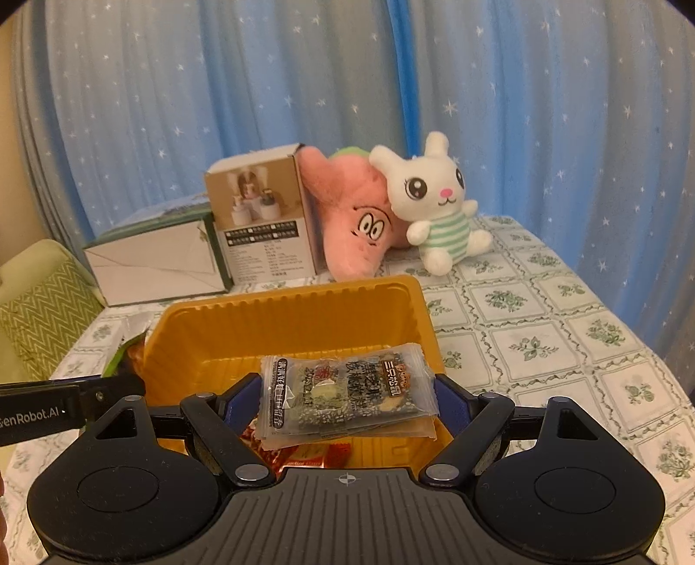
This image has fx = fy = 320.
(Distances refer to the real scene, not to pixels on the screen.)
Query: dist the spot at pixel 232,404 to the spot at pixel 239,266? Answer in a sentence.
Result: Measured in 3D, the distance from the spot at pixel 232,404 to the spot at pixel 239,266 is 0.405 metres.
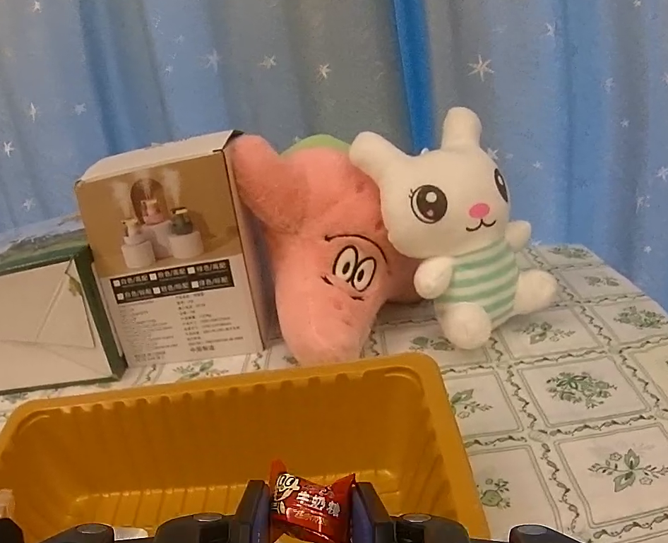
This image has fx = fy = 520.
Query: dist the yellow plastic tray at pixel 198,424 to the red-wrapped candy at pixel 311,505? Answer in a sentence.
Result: Measured in 3D, the distance from the yellow plastic tray at pixel 198,424 to the red-wrapped candy at pixel 311,505 is 0.191 metres.
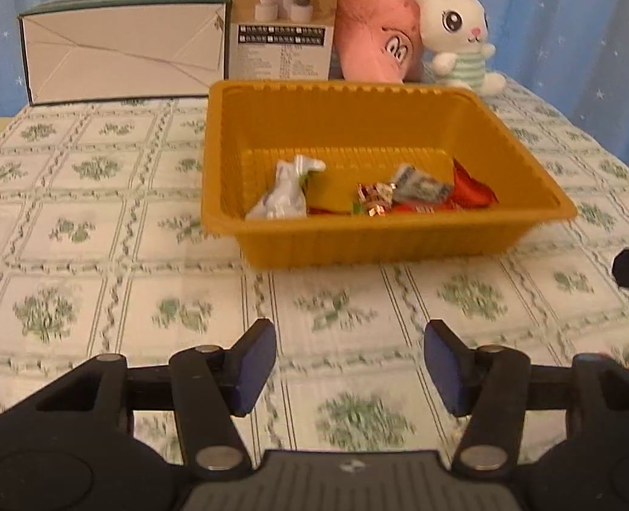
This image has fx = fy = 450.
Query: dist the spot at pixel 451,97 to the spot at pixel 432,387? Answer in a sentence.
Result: Measured in 3D, the distance from the spot at pixel 451,97 to the spot at pixel 432,387 is 0.311 metres.
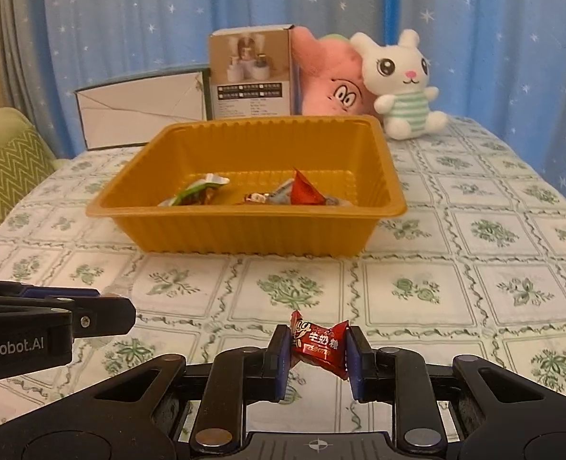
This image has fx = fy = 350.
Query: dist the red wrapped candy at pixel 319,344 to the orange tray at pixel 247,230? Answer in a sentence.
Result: Measured in 3D, the distance from the red wrapped candy at pixel 319,344 to the orange tray at pixel 247,230 is 0.175 metres.
